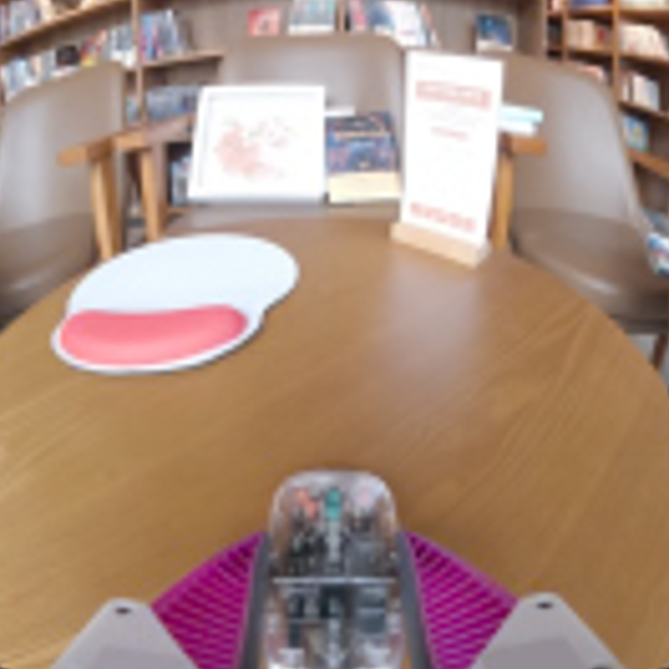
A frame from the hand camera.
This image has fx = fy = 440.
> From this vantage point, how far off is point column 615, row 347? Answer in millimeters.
Around 340 millimeters.
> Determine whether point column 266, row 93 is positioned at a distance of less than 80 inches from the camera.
yes
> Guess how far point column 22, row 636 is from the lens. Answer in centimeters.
Point column 22, row 636 sits about 13.6 centimeters away.
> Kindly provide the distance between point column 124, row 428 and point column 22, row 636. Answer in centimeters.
I get 15.4 centimeters.
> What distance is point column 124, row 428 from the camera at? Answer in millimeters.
Estimated at 261 millimeters.
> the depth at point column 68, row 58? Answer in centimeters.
About 154.1 centimeters from the camera.
